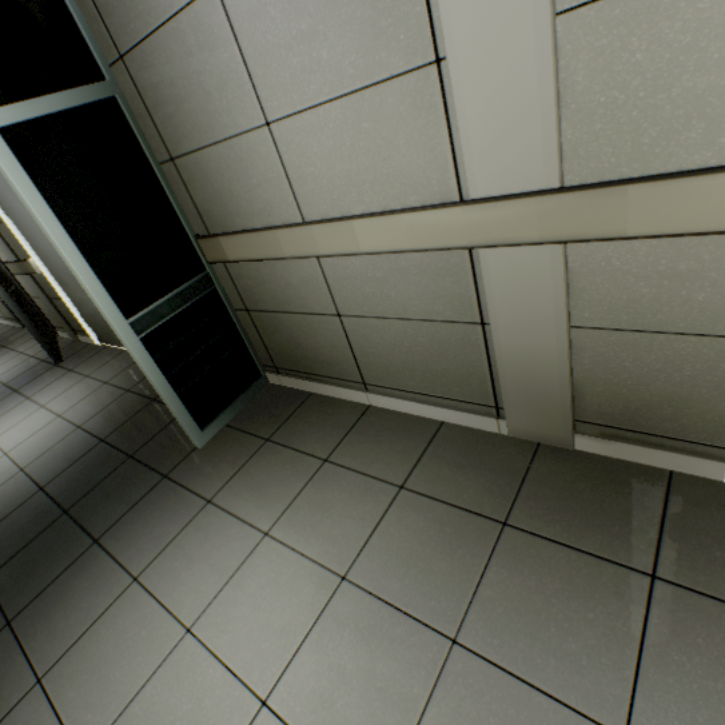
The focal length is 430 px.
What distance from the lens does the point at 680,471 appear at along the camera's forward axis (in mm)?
1776

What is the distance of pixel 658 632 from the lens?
137 centimetres

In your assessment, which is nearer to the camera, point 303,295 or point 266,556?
point 266,556

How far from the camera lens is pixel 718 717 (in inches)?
47.0

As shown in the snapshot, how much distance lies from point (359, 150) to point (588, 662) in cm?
192

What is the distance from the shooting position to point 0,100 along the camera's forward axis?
183 centimetres

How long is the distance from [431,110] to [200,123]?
4.01 feet

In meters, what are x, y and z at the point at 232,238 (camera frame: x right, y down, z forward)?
(-0.74, -0.70, 2.37)

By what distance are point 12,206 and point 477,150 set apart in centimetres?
471

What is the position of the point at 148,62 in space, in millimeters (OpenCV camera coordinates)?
(-1021, -1431, 1976)

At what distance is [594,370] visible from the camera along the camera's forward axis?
172 centimetres

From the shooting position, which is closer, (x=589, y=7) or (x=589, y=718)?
(x=589, y=7)

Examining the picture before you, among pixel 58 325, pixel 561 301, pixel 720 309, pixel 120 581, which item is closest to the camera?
pixel 720 309

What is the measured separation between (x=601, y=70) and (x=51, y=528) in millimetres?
3489

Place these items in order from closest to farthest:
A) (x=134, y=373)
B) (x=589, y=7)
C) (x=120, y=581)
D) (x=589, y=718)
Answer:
(x=589, y=7)
(x=589, y=718)
(x=120, y=581)
(x=134, y=373)

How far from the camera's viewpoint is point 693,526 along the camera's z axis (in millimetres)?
1596

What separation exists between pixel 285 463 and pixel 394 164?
1683mm

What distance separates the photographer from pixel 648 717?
4.02 feet

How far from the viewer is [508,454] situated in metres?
2.08

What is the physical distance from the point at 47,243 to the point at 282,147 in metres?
3.61

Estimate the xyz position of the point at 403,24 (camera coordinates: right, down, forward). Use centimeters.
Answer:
(13, -105, 133)

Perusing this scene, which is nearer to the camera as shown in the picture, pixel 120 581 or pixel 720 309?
pixel 720 309

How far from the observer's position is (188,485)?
2.56m
